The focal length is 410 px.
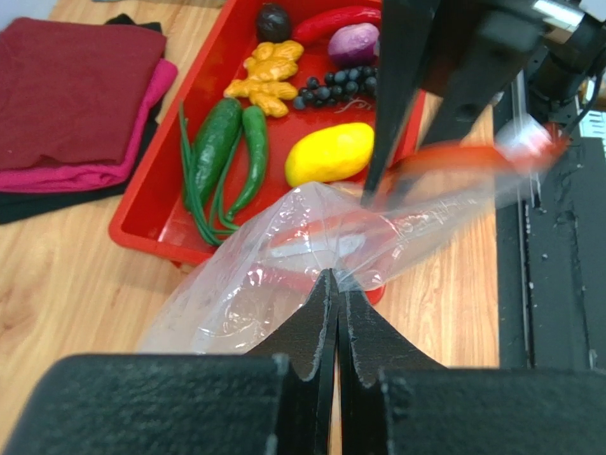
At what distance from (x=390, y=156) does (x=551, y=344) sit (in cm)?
36.1

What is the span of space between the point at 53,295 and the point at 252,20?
46.0cm

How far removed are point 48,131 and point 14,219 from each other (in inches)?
4.56

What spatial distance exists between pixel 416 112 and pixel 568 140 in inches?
9.36

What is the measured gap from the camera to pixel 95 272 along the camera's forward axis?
20.01 inches

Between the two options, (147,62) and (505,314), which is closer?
(505,314)

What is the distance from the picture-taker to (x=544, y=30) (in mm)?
154

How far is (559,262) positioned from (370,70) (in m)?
0.347

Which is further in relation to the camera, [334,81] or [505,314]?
[334,81]

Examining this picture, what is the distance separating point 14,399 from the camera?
0.454 metres

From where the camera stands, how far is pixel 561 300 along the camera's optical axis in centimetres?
45.7

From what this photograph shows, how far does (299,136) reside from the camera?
57.1 cm

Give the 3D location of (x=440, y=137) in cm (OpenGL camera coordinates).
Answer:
(6.8, 4.5, -20.0)

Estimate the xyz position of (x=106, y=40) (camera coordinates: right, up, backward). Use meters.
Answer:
(-0.278, 0.267, -0.614)

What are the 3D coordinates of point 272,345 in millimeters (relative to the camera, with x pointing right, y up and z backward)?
(-6, -23, -82)

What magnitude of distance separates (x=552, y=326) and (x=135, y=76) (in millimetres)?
616

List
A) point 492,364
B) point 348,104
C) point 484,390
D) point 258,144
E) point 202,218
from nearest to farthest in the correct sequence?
point 484,390 < point 492,364 < point 202,218 < point 258,144 < point 348,104

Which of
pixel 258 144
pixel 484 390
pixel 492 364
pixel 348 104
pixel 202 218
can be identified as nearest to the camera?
pixel 484 390

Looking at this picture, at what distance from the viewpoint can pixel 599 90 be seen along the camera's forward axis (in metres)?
0.549

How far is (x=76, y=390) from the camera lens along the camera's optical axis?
33 millimetres

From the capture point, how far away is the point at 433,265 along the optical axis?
48.9cm

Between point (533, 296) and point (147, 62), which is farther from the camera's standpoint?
point (147, 62)

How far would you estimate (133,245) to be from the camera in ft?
1.423
